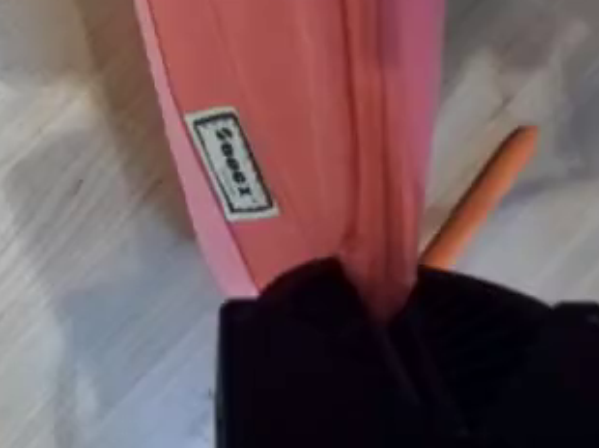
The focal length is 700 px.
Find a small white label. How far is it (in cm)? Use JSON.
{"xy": [244, 197], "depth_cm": 19.0}
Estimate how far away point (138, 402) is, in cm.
26.3
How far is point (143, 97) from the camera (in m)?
0.245
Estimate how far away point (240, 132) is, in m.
0.186
